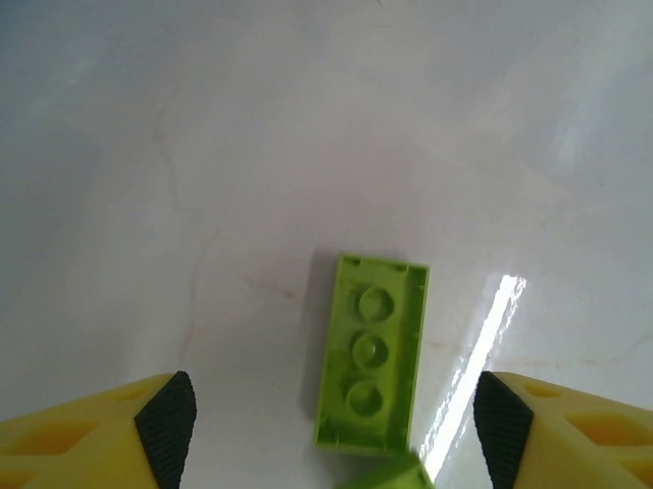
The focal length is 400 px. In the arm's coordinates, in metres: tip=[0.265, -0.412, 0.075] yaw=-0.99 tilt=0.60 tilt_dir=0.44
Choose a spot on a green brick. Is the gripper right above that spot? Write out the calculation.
Green brick: at (369, 351)
Going straight down, the gripper lands at: (321, 364)
Error right in the picture: about 0.017 m
Error up in the picture: about 0.004 m
Picture right, in the arm's axes = (cos(yaw), sin(yaw)) = (cos(-0.99), sin(-0.99)) = (0.549, -0.836)
Picture up, in the arm's axes = (-sin(yaw), cos(yaw)) = (0.836, 0.549)
Move = error right * picture right + error up * picture up = 0.017 * (0.549, -0.836) + 0.004 * (0.836, 0.549) = (0.013, -0.012) m
Goal = tip + move = (0.265, -0.412) + (0.013, -0.012) = (0.278, -0.424) m
Distance to move = sqrt(0.013^2 + (-0.012)^2) = 0.018 m
Lined up (within 0.02 m)? 0.018 < 0.02, so yes
